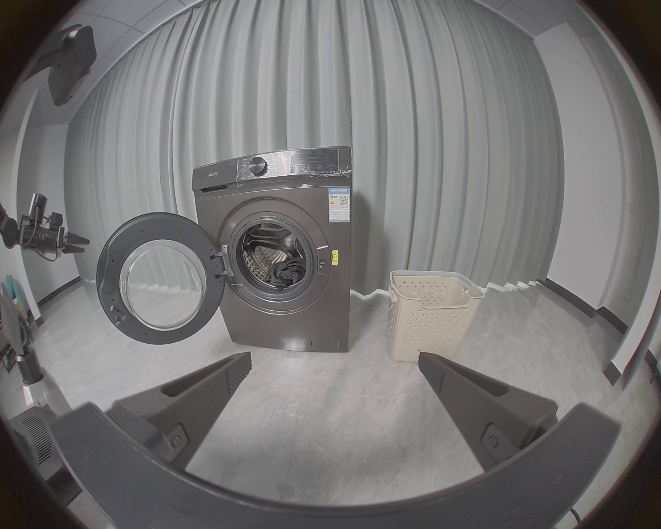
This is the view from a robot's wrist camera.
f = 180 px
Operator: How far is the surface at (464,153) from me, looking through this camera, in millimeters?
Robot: Approximately 885 millimeters
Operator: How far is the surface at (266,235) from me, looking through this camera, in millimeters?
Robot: Approximately 901 millimeters
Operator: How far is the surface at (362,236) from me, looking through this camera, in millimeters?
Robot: Approximately 1134 millimeters
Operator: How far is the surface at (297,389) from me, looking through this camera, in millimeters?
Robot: Approximately 614 millimeters
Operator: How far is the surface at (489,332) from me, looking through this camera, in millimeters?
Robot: Approximately 799 millimeters
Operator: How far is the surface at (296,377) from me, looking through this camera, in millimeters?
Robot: Approximately 666 millimeters
